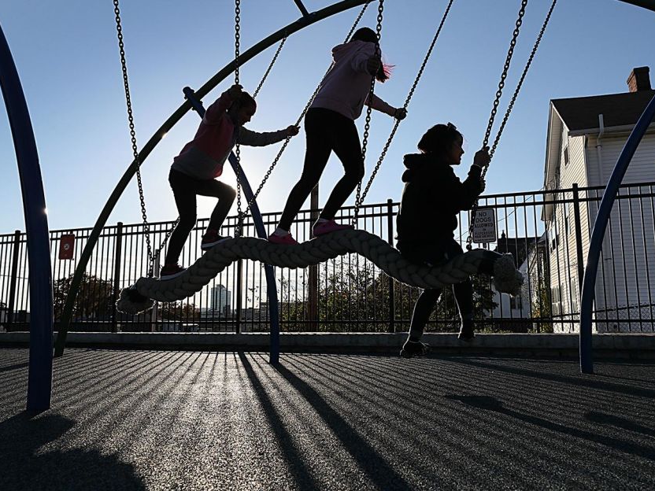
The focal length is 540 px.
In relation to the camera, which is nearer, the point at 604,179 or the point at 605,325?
the point at 605,325

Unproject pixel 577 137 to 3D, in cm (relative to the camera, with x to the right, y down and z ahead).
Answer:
(670, -290, 1444)

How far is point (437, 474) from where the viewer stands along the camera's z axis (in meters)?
1.68

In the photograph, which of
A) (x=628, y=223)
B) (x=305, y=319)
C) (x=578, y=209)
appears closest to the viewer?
(x=578, y=209)

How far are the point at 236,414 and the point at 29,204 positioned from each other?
167 cm

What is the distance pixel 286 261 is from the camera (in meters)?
3.38

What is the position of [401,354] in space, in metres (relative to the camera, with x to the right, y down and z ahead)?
(0.50, 0.74, 3.65)

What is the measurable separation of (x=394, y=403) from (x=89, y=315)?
27.0 feet

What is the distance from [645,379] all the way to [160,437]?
12.4 ft

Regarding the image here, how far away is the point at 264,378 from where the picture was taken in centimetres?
421

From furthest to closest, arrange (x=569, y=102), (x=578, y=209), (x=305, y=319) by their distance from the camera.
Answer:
(x=569, y=102)
(x=305, y=319)
(x=578, y=209)

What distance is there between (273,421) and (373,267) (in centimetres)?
555

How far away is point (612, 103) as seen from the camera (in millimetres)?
14991

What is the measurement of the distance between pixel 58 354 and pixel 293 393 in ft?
12.7

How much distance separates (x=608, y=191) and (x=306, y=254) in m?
2.62

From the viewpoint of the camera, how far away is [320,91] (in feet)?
11.2

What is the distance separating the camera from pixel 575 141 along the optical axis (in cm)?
1468

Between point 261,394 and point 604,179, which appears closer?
point 261,394

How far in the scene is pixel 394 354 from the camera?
22.2ft

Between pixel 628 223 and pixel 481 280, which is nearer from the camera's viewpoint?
pixel 628 223

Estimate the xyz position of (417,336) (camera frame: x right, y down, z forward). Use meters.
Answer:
(0.60, 0.61, 3.63)

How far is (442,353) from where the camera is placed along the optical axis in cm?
670

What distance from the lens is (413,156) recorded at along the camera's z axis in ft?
10.8
